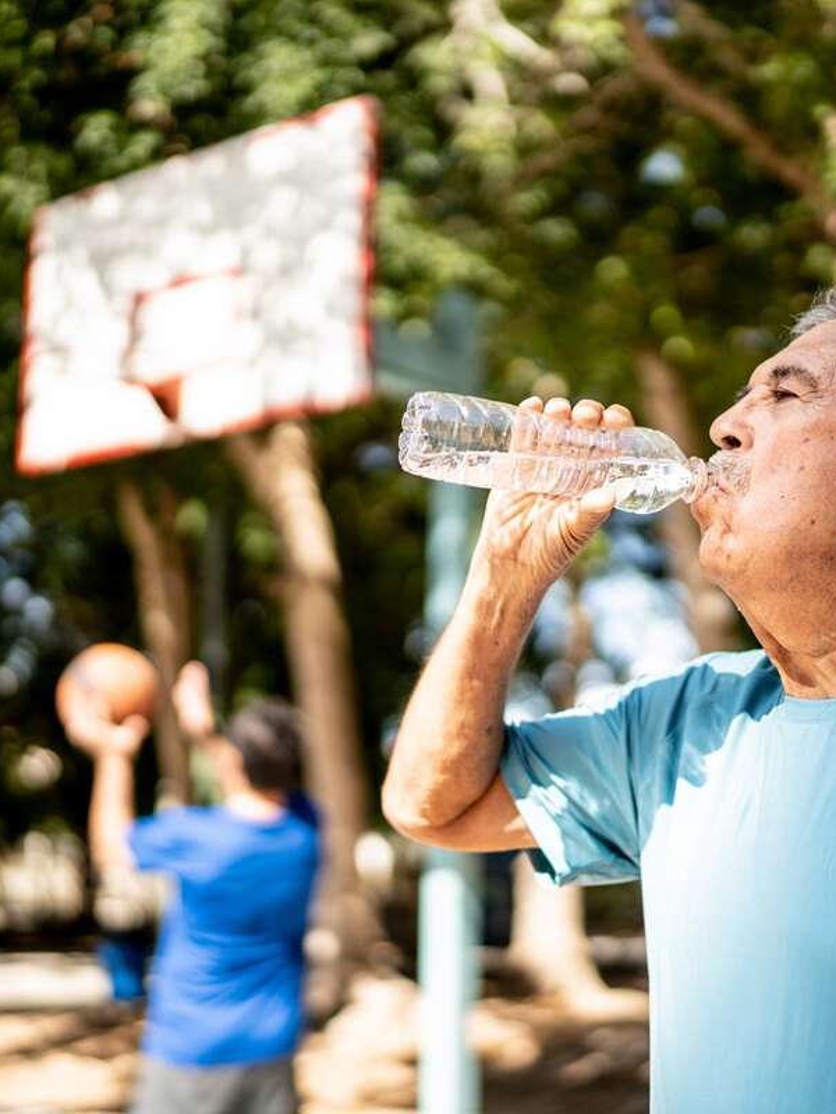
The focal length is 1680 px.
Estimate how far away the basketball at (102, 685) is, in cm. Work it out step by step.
Edge pixels: (56, 687), (158, 687)
Real span ≈ 28.0 cm
Span in the image = 158 − 56 = 102 px
Distance = focal length × real span / span in the image = 1680 × 28.0 / 102 = 461.2 cm
